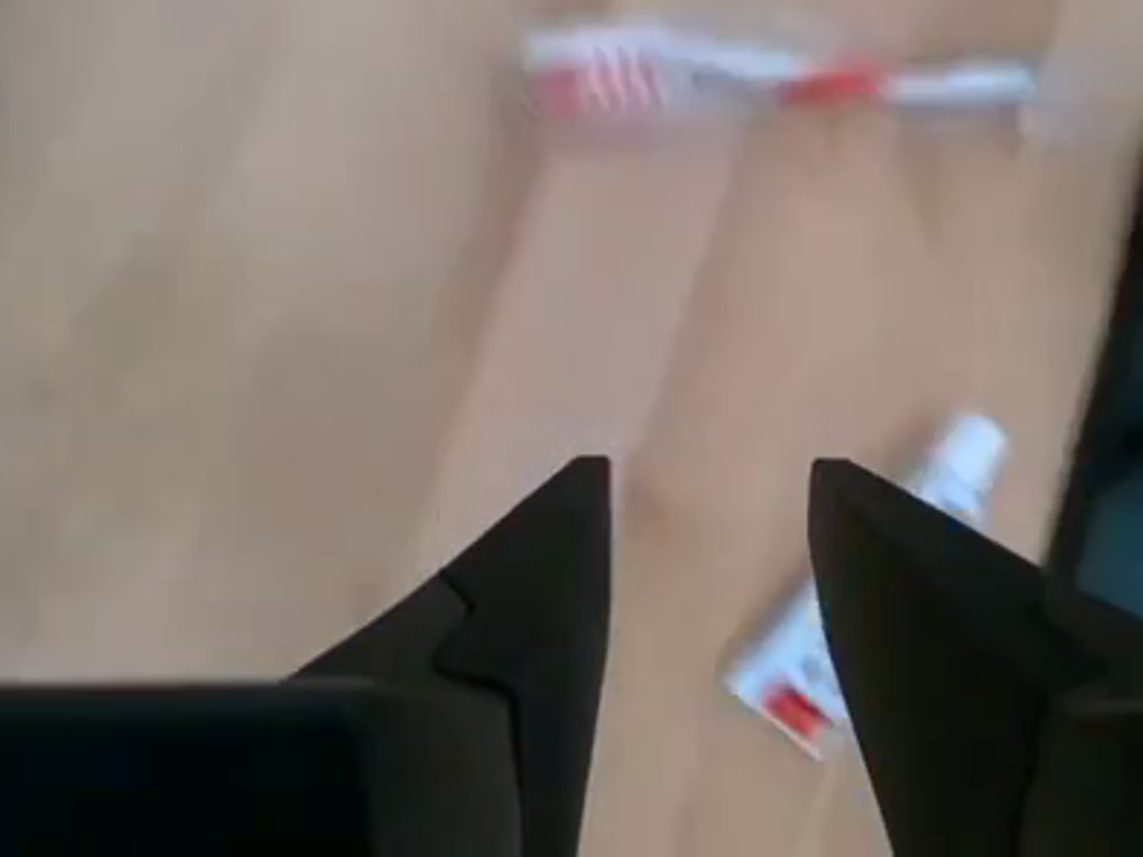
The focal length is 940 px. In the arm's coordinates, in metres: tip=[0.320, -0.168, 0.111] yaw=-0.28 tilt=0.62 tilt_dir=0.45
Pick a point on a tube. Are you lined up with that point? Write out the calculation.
Tube: at (791, 667)
Where the gripper would land if it went straight down: (445, 453)
Offset right in the picture: about 0.090 m
Offset up in the picture: about -0.057 m
Picture right, in the arm's axes = (cos(yaw), sin(yaw)) = (cos(-0.28), sin(-0.28)) = (0.961, -0.276)
Picture up, in the arm's axes = (-sin(yaw), cos(yaw)) = (0.276, 0.961)
Move = offset right * picture right + offset up * picture up = 0.090 * (0.961, -0.276) + (-0.057) * (0.276, 0.961) = (0.071, -0.080) m
Goal = tip + move = (0.320, -0.168) + (0.071, -0.080) = (0.391, -0.248) m
Length of the move = sqrt(0.071^2 + (-0.080)^2) = 0.107 m
Lined up (within 0.02 m)? 0.107 >= 0.02, so no
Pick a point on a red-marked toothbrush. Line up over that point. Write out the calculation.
Red-marked toothbrush: at (782, 76)
Where the gripper would land if it went straight down: (445, 453)
Offset right in the picture: about 0.084 m
Offset up in the picture: about 0.094 m
Picture right, in the arm's axes = (cos(yaw), sin(yaw)) = (cos(-0.28), sin(-0.28)) = (0.961, -0.276)
Picture up, in the arm's axes = (-sin(yaw), cos(yaw)) = (0.276, 0.961)
Move = offset right * picture right + offset up * picture up = 0.084 * (0.961, -0.276) + 0.094 * (0.276, 0.961) = (0.107, 0.067) m
Goal = tip + move = (0.320, -0.168) + (0.107, 0.067) = (0.427, -0.101) m
Length of the move = sqrt(0.107^2 + 0.067^2) = 0.126 m
Lined up to begin with (within 0.02 m)? 0.126 >= 0.02, so no
